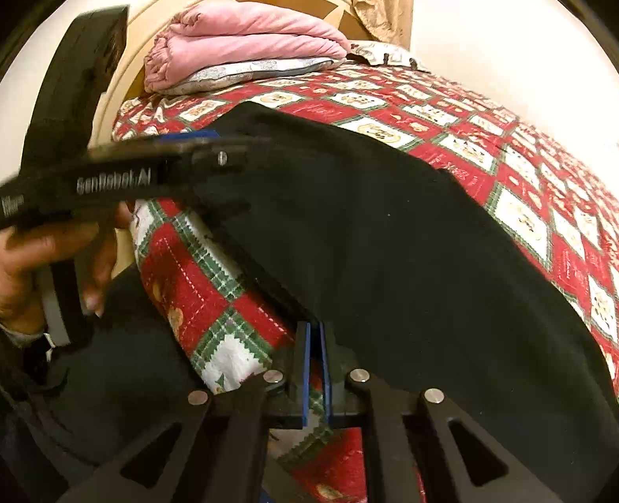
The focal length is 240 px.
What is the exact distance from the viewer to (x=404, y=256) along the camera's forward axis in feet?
0.44

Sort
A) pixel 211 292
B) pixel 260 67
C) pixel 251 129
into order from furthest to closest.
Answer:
pixel 260 67
pixel 251 129
pixel 211 292

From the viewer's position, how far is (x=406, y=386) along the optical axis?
9.7 cm

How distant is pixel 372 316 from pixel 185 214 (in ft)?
0.52

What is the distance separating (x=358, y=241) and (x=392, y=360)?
6.9cm

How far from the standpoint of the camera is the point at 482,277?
0.398 ft

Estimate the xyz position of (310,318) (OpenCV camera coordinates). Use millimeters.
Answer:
(1, 33, 118)

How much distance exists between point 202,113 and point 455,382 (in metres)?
0.46

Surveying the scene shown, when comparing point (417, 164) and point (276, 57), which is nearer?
point (417, 164)

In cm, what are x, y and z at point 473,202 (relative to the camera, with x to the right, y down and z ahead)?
(12.2, -3.8, 14.8)

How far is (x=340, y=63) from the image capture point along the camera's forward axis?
600mm

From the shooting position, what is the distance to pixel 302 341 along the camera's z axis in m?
0.10

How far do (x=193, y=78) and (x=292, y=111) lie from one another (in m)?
0.29

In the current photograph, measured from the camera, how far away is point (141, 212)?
0.18m

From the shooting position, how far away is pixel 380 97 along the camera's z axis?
1.208 ft

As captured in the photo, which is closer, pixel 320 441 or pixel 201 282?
pixel 320 441

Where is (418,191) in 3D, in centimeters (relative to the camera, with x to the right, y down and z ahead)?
(8.0, -4.5, 16.1)

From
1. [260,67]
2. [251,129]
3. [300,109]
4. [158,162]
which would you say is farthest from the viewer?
[260,67]

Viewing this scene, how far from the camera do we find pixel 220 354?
0.12m

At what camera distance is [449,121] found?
1.129 ft

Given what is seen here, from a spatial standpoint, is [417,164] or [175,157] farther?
[417,164]

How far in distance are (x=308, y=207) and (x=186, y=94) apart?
0.55 meters

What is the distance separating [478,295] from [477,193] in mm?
128
